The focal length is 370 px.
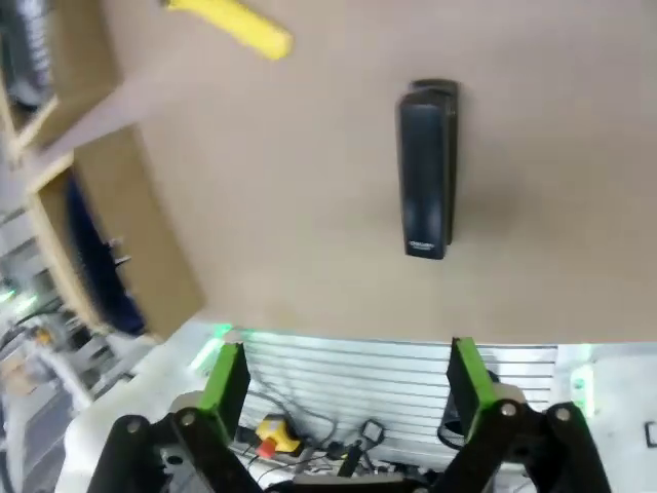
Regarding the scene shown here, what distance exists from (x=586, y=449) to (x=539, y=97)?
20.2 centimetres

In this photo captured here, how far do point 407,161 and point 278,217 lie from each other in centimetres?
15.4

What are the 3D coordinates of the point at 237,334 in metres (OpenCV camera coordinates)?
(-0.180, 0.158, 0.703)

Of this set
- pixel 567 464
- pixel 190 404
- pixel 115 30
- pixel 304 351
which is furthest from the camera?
pixel 304 351

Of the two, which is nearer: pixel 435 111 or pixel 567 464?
pixel 567 464

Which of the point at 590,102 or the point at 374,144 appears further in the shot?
the point at 374,144

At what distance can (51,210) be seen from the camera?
1.365 feet

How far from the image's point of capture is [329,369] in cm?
64.0

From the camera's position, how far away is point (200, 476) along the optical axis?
0.09 meters

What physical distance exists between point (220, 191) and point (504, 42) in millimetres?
278

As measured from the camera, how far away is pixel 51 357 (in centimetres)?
176.7

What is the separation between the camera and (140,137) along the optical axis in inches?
14.27

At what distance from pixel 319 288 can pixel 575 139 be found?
25.3cm

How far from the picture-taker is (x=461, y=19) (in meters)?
0.19

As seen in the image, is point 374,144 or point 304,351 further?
point 304,351

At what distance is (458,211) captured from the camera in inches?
10.08

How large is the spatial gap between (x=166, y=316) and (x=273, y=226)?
0.590 ft

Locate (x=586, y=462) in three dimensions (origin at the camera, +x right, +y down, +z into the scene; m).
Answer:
(0.072, 0.058, 0.073)

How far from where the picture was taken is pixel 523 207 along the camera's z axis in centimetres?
23.2

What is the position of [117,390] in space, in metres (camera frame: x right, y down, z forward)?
(-0.390, 0.251, 0.572)

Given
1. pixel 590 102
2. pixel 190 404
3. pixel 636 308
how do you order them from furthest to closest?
1. pixel 636 308
2. pixel 590 102
3. pixel 190 404

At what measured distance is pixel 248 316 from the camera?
0.43 metres
